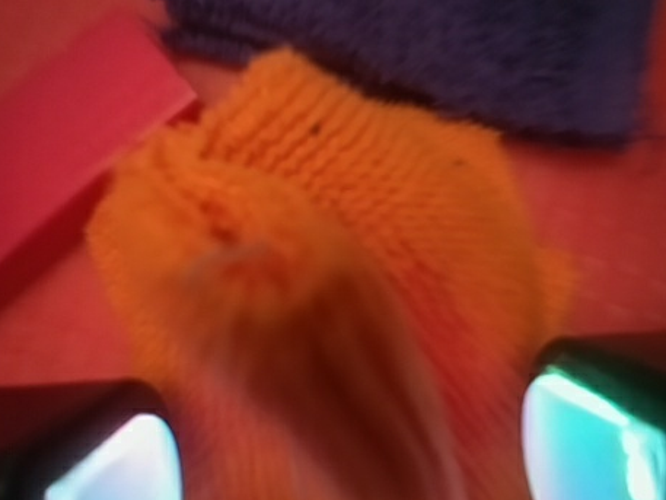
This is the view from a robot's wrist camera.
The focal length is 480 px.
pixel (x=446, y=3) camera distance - 0.09 m.
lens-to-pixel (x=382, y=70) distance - 0.09 m.
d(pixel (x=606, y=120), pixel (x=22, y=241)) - 0.12 m.
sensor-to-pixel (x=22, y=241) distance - 0.09 m.
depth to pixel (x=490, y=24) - 0.09 m.
